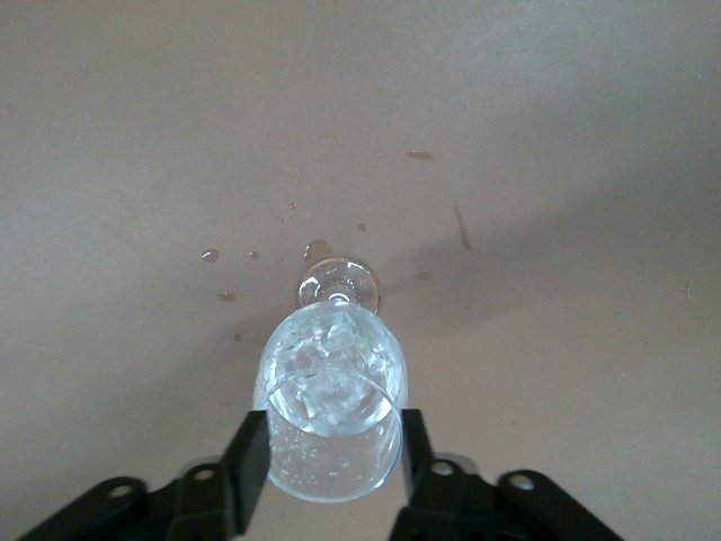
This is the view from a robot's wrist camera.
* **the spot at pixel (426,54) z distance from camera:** 32.4 cm
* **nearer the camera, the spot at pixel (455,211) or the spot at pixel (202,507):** the spot at pixel (202,507)
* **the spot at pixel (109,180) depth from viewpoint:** 34.2 cm
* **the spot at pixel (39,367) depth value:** 38.0 cm
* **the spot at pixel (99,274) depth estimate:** 36.0 cm
